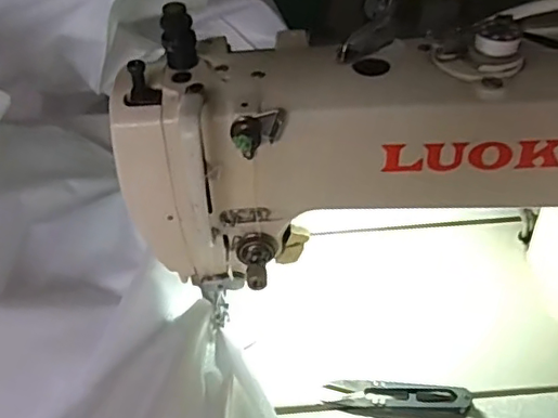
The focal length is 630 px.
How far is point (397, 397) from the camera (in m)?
0.445
